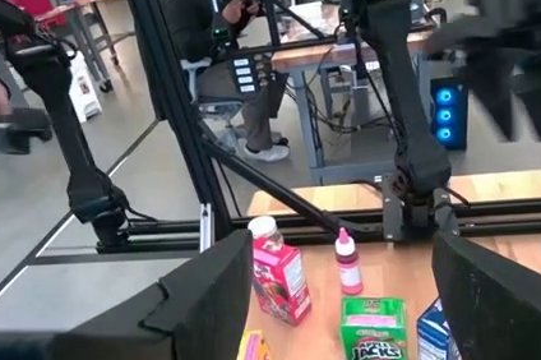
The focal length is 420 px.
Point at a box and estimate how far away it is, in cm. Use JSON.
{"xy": [374, 315], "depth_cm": 45.9}
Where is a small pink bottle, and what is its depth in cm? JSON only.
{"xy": [345, 244], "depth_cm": 60.7}
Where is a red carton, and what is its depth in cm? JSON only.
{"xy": [280, 284], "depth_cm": 57.6}
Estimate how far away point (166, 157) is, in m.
3.106
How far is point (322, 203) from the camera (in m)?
0.870
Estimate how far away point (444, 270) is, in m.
0.099
